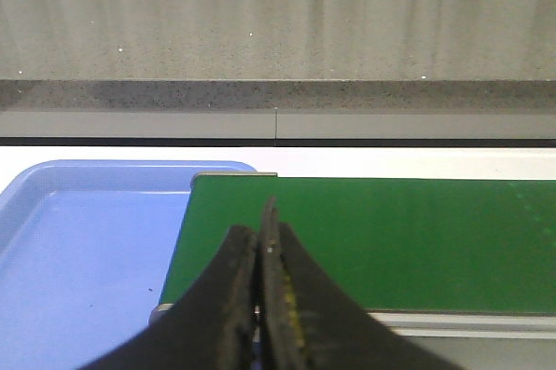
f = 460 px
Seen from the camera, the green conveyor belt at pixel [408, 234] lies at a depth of 13.8 inches.
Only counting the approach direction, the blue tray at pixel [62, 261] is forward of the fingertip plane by 10.3 inches.
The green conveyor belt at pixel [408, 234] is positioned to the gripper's right.
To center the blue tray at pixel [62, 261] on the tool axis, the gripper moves 6.8 inches to the left and 6.6 inches down.
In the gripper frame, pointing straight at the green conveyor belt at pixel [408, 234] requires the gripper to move down.
